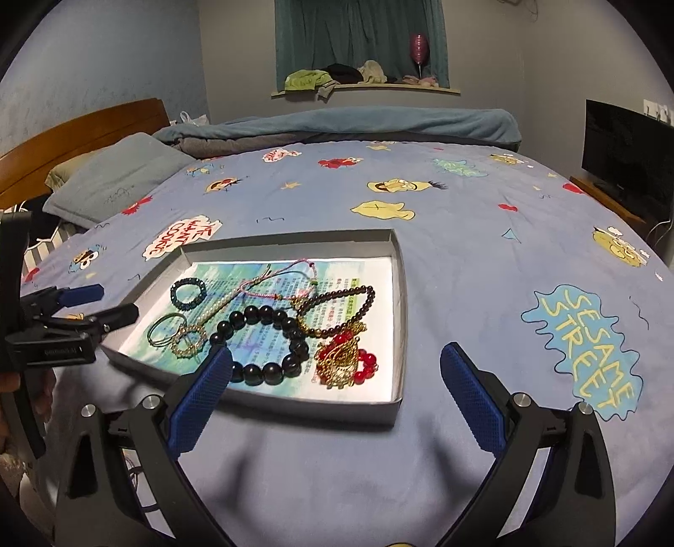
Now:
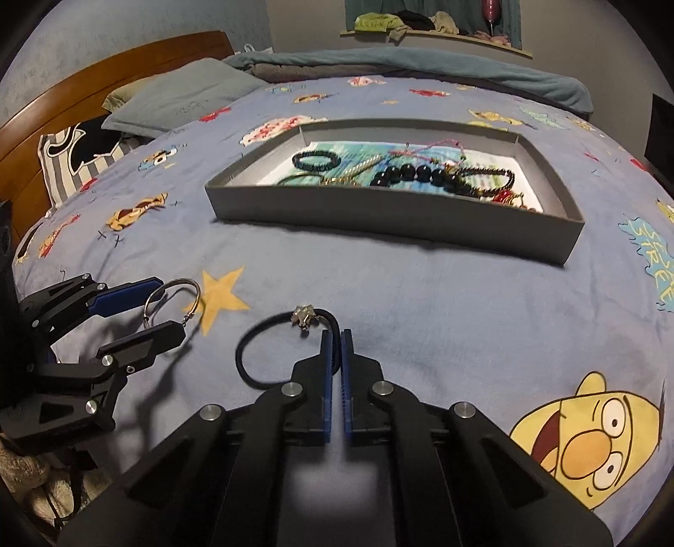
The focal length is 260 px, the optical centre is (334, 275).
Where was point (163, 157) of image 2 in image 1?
[87, 260]
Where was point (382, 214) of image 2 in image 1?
hidden
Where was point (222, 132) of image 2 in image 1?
[135, 235]
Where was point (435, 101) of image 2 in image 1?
[339, 174]
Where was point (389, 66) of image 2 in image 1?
[307, 132]
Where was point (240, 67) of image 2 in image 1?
[170, 141]
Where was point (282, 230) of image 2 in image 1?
[144, 389]
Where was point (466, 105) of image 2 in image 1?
[370, 176]
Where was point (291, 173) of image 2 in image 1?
[165, 311]
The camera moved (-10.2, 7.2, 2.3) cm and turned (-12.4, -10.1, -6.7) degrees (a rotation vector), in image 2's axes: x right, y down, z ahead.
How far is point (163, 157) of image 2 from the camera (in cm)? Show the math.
Same point in image 1: (87, 260)
Lens distortion: too large to triangulate
Depth by eye ~ 43.4 cm
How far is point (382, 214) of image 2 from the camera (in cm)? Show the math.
Same point in image 1: hidden, so can't triangulate
Depth by eye ~ 15.5 cm
